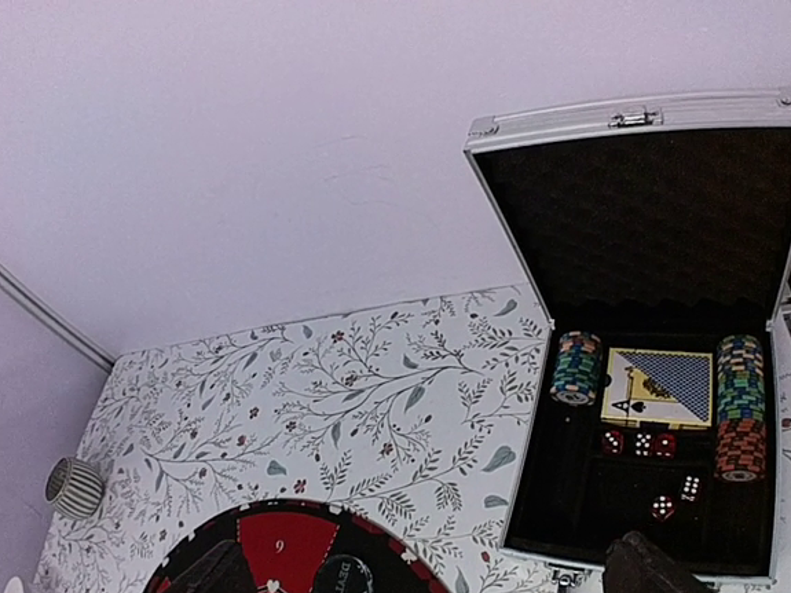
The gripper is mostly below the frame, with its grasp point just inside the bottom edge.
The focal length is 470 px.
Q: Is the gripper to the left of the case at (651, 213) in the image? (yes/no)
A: yes
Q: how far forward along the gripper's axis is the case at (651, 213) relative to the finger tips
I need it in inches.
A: 8.5
